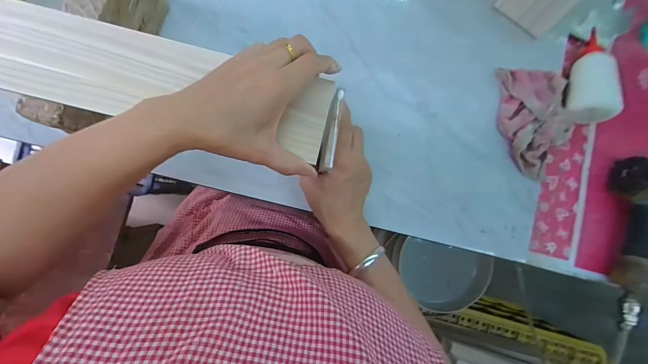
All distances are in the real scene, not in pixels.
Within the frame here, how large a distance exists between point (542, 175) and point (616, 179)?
0.14 meters

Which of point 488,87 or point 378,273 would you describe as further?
point 488,87

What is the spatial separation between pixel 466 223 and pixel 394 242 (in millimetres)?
347

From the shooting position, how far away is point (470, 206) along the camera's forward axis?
1.407 ft

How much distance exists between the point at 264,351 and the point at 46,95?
32.0 cm

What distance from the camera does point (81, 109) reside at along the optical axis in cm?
29.8

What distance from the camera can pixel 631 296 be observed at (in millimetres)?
422

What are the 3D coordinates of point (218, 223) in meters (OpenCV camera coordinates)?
(-0.145, 0.058, 0.397)

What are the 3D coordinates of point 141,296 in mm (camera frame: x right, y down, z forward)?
(-111, 70, 176)

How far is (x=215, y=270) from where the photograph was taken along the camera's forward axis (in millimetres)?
201

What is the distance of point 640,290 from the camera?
0.45 meters

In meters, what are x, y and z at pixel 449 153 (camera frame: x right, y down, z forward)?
(0.188, -0.043, 0.431)

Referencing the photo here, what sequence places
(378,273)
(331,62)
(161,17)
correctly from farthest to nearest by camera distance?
1. (161,17)
2. (378,273)
3. (331,62)

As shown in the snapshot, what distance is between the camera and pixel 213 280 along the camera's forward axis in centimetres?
19.3

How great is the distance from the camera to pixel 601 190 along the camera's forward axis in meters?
0.49

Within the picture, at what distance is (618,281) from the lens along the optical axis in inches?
17.70

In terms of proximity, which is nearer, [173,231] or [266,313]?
[266,313]

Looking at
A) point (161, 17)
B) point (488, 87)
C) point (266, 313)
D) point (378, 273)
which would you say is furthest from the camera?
point (488, 87)

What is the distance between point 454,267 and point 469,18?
1.981 ft

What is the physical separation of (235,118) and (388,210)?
0.26m

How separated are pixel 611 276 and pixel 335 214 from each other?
0.48 meters

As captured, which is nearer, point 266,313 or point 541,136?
point 266,313

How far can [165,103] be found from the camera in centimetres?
23.4
